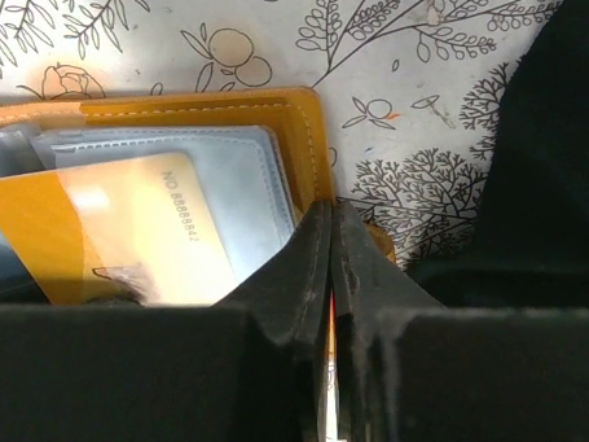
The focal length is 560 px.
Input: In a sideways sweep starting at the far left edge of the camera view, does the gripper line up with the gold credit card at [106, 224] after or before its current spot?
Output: Before.
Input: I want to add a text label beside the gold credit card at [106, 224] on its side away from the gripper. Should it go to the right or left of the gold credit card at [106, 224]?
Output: Left.
